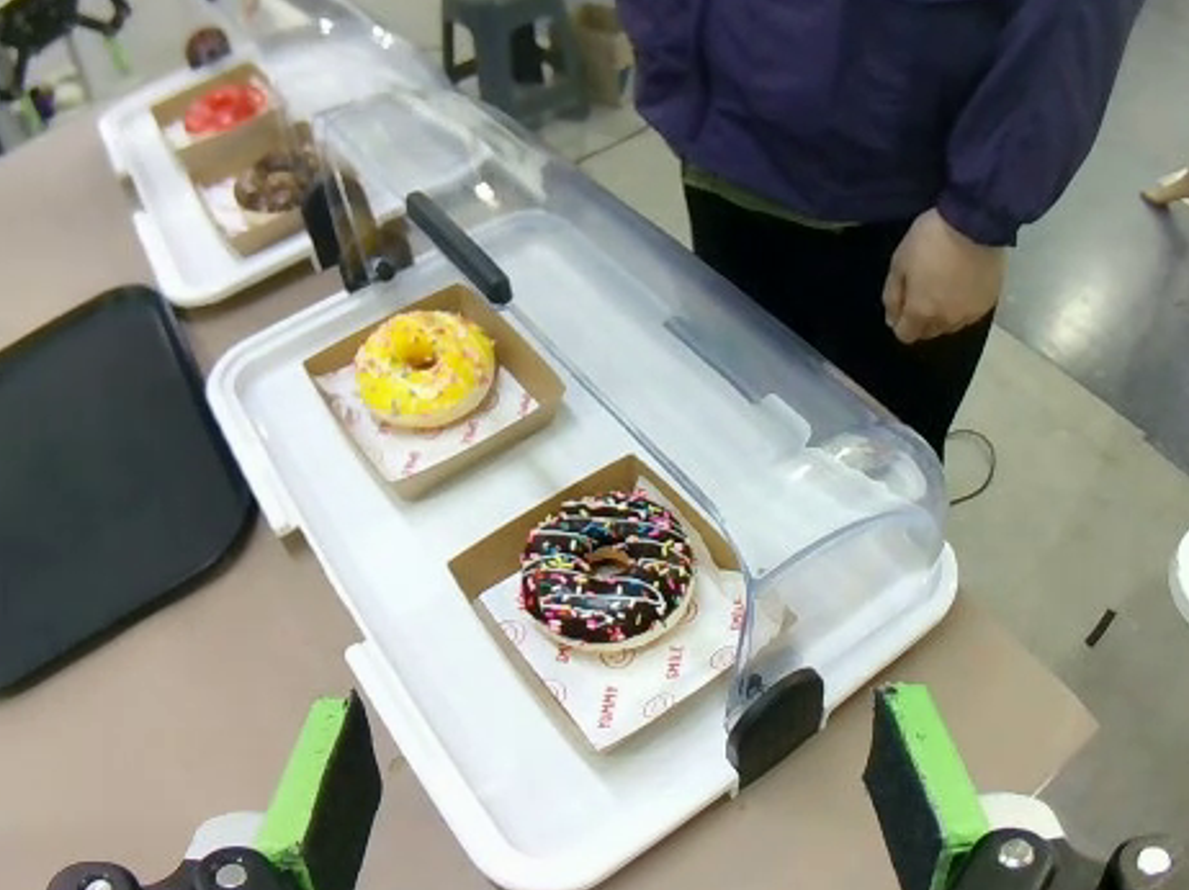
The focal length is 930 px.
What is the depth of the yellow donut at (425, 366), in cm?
62.2
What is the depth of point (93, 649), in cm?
48.9
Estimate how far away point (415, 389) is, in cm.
58.1
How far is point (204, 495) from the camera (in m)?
0.569
